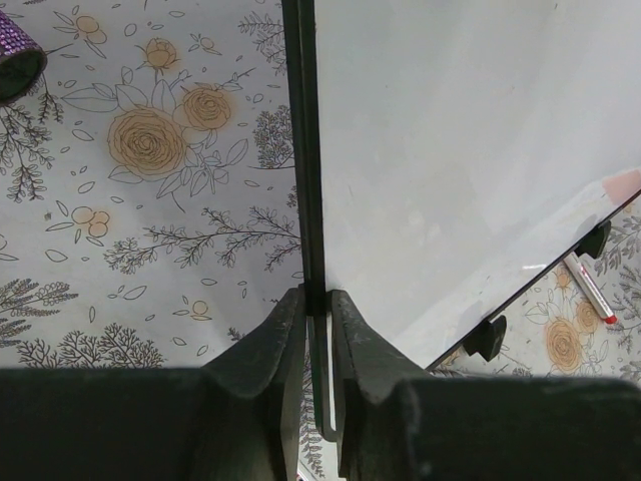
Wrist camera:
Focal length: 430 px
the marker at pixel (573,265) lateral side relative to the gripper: Right
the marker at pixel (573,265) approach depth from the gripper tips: 0.131 meters
